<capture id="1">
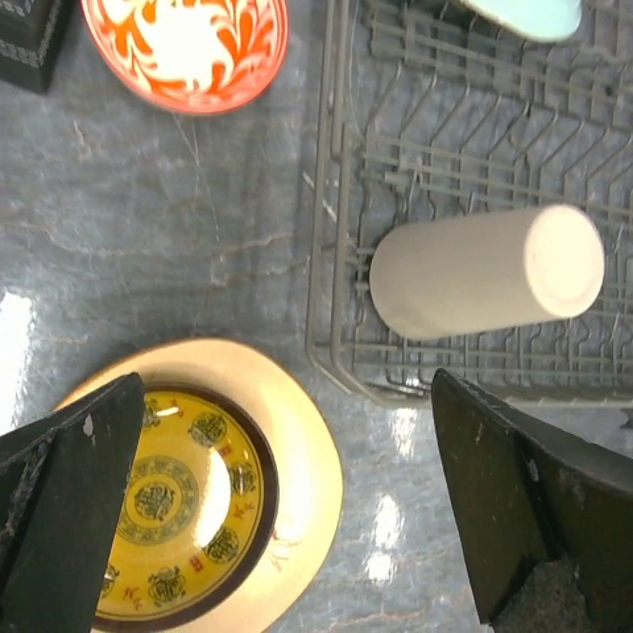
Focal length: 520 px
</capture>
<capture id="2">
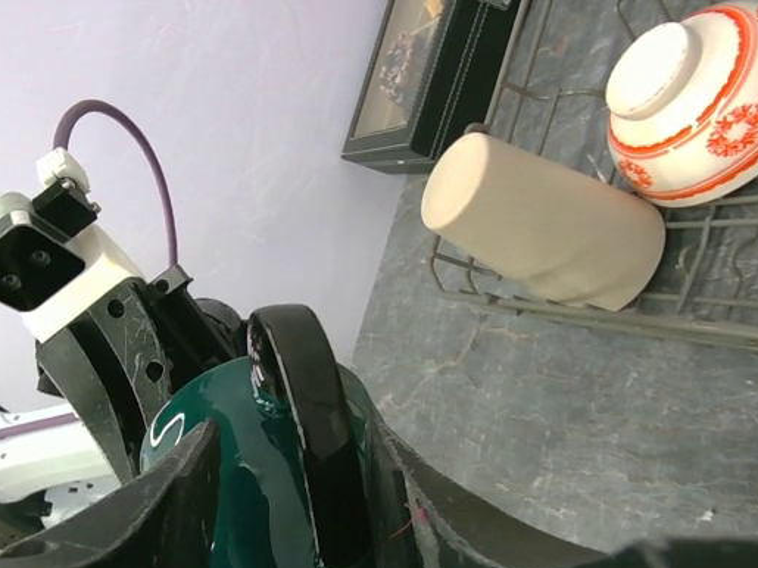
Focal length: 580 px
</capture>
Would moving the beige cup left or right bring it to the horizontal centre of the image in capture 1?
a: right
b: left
b
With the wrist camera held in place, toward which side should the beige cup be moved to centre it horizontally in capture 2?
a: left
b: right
a
